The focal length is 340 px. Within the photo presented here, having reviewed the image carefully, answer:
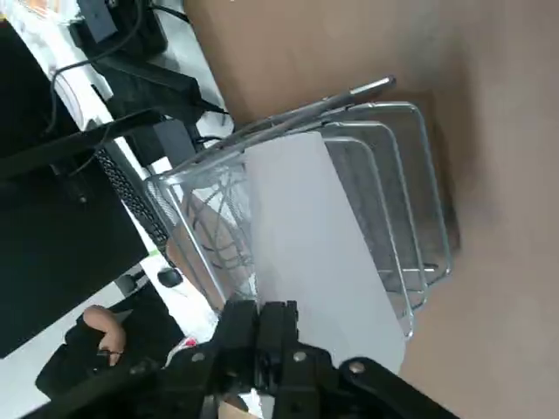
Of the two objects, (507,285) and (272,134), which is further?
(507,285)

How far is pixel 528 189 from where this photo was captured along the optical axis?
1.288 ft

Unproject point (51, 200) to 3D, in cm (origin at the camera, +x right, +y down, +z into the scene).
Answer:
(-43.3, -2.4, 62.7)

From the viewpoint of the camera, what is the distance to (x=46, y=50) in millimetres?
819

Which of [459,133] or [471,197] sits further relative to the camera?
[471,197]

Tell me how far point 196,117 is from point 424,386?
686 mm

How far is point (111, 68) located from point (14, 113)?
185 mm

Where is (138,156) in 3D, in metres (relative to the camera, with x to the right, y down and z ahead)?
(-0.354, -0.139, 0.828)

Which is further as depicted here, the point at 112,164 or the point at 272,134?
the point at 112,164

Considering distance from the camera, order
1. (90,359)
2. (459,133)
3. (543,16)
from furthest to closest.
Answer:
(90,359), (459,133), (543,16)

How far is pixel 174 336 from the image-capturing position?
1.62m

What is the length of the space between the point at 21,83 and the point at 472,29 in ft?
2.33

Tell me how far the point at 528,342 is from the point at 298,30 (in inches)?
21.83

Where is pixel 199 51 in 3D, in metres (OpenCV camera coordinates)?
(-0.139, -0.273, 0.566)

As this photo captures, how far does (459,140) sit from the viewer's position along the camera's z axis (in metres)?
0.41

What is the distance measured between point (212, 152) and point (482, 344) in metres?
0.51

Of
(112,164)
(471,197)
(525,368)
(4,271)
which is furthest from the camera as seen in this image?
(112,164)

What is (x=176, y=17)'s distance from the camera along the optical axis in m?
0.56

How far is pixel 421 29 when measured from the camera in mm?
374

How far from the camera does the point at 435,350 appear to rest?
1.976 feet

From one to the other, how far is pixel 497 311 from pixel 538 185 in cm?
20.9

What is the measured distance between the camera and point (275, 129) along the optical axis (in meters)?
0.38

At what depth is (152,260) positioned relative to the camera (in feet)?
3.59
